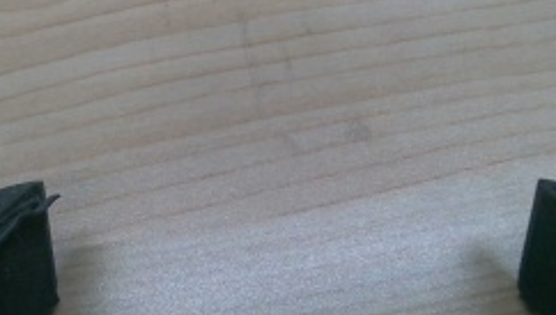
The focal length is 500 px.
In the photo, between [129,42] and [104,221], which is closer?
[104,221]

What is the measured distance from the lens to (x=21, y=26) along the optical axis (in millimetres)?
130

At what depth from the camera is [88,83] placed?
0.12 m

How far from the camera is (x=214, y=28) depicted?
0.13 m

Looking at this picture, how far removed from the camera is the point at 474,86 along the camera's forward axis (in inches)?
5.19

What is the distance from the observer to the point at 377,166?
120mm

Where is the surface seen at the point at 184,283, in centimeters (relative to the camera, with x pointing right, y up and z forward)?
(-2.0, -2.7, 10.4)

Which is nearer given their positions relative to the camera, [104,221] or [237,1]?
[104,221]

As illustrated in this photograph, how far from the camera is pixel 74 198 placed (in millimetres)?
111

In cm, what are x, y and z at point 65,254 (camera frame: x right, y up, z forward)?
(-4.7, -2.1, 10.5)

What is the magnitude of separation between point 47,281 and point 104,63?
0.06 meters

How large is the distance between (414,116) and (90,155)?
3.13 inches

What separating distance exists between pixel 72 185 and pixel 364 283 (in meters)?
0.07

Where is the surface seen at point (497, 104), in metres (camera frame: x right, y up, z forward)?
(0.054, 0.013, 0.130)

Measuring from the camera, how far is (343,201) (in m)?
0.12

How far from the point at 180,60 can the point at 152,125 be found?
0.02 m

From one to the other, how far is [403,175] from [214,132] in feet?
0.15

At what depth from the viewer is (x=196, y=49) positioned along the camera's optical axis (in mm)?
131

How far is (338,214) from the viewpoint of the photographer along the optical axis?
11.4cm
